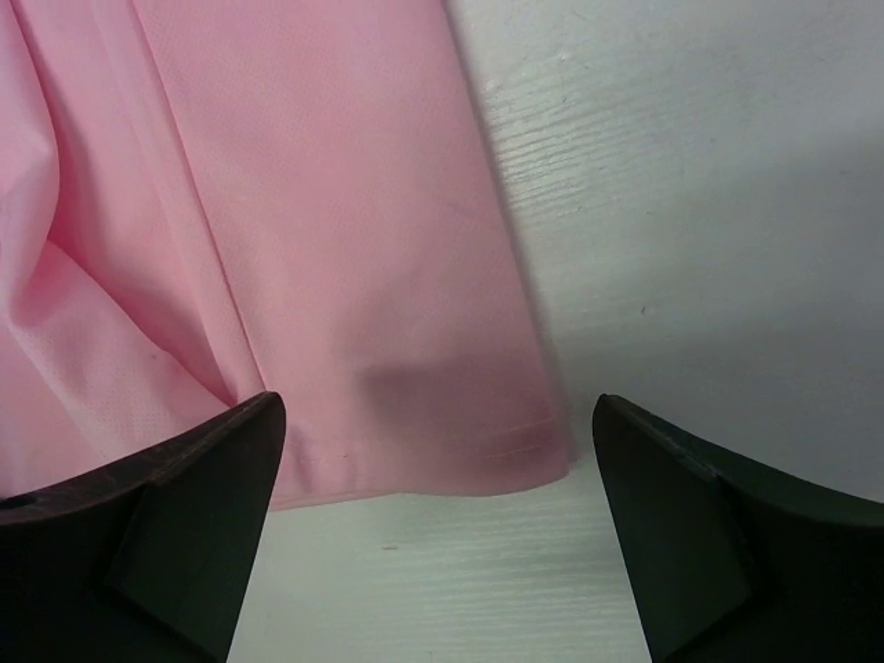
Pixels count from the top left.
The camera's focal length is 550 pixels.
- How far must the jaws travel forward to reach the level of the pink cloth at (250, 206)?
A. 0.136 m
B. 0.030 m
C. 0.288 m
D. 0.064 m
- D. 0.064 m
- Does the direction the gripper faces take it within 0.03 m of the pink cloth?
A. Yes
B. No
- B. No
